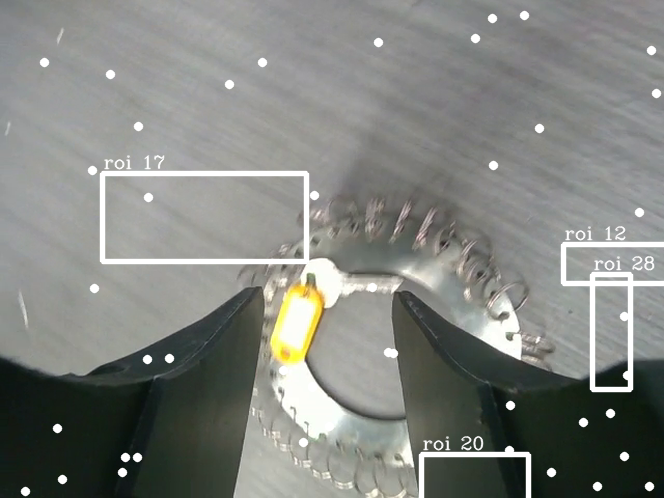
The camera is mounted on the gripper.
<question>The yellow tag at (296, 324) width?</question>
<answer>approximately 0.022 metres</answer>
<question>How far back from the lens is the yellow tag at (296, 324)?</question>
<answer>approximately 0.217 metres</answer>
